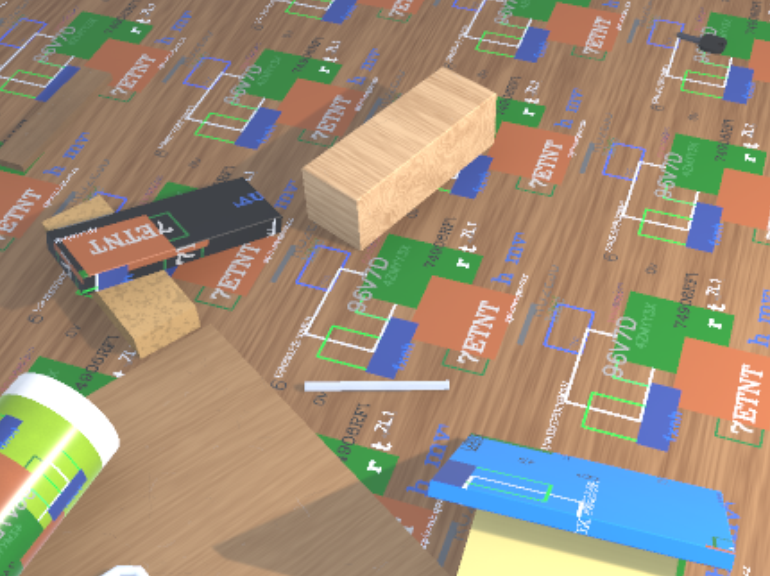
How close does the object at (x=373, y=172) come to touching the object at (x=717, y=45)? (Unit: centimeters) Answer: 19.7
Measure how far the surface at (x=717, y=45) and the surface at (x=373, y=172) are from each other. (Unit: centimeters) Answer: 32.7
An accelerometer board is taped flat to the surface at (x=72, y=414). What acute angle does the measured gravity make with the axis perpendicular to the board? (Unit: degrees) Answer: 37
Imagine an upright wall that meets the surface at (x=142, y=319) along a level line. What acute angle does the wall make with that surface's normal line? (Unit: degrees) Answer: 0
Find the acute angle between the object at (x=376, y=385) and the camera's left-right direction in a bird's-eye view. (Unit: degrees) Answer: 1
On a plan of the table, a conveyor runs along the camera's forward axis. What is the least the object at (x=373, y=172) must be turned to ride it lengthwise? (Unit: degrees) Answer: 44
